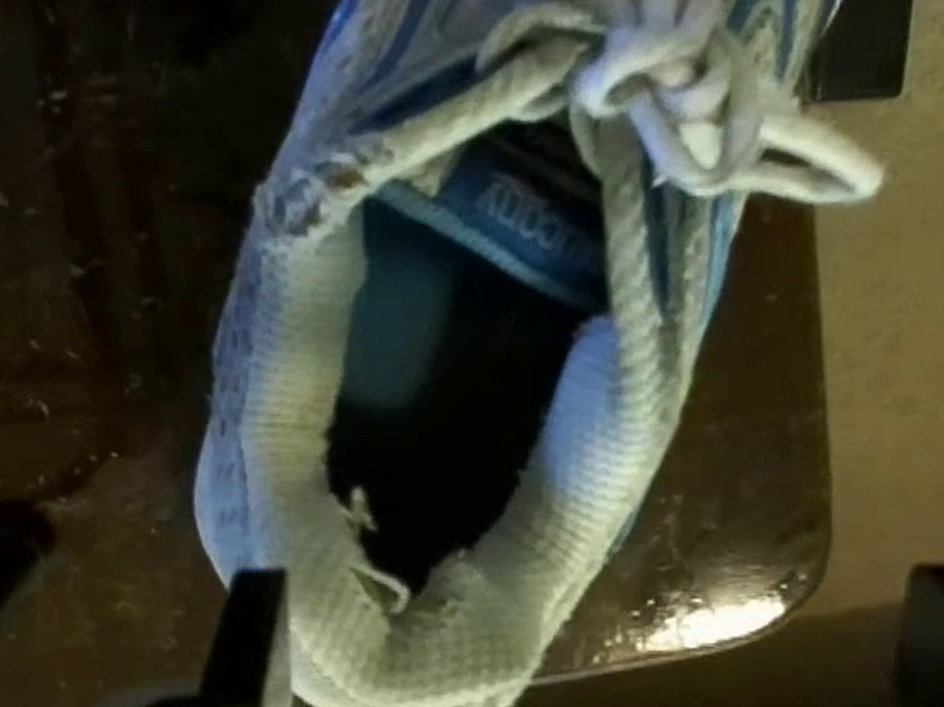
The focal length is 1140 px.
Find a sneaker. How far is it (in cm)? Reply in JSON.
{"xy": [422, 362], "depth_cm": 23.5}
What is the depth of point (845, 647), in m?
1.173
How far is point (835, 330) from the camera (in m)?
1.091
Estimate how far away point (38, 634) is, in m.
0.290
